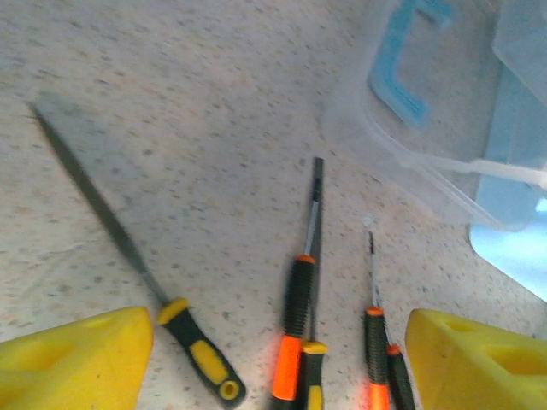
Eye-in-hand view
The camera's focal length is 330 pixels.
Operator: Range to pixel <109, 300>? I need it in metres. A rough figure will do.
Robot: 0.16 m
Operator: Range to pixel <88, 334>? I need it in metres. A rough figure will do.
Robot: 0.07 m
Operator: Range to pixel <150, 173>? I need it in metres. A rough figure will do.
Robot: 0.17 m
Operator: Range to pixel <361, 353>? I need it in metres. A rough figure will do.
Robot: 0.22 m
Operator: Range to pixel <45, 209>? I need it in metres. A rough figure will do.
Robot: 0.15 m
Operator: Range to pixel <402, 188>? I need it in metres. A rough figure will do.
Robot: 0.25 m
